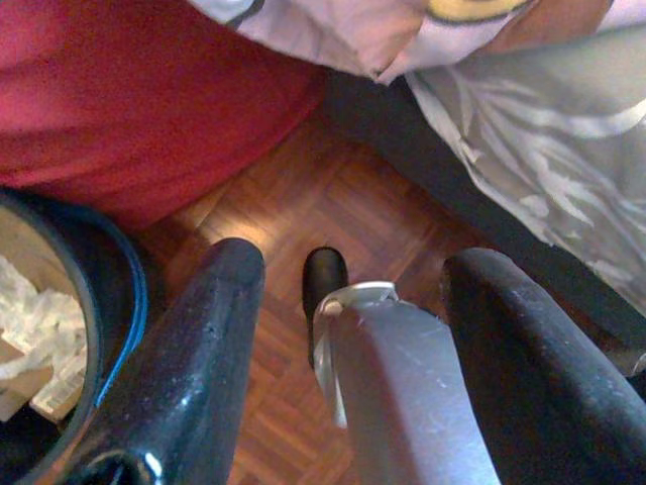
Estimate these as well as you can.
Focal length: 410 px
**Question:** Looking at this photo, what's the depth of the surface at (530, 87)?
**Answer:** 26.3 centimeters

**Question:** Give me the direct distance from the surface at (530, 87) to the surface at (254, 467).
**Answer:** 64.3 centimeters

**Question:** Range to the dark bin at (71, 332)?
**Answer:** 47.6 centimeters

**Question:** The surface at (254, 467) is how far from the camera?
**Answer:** 64.1 centimeters

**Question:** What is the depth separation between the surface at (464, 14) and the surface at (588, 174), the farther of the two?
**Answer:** 10.5 centimeters

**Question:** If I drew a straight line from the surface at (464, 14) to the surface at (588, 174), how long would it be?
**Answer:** 17.6 centimeters

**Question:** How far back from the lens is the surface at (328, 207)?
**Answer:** 63.6 centimeters

